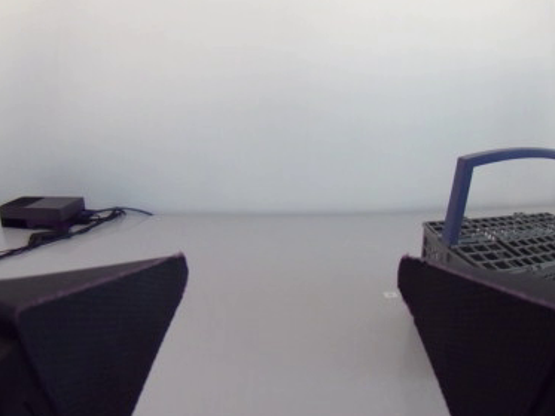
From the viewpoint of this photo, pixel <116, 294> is 6.9 cm away.
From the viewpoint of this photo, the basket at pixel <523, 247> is 28.3 cm away.
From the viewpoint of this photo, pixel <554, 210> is 74.3 cm away.
